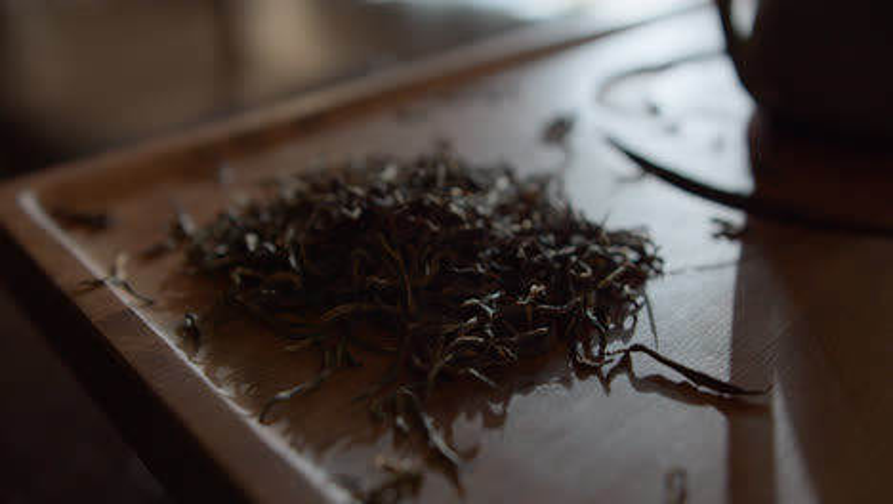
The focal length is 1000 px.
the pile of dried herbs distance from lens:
19.5 cm
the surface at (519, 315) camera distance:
19.2 cm
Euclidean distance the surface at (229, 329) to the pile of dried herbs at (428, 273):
4.1 cm
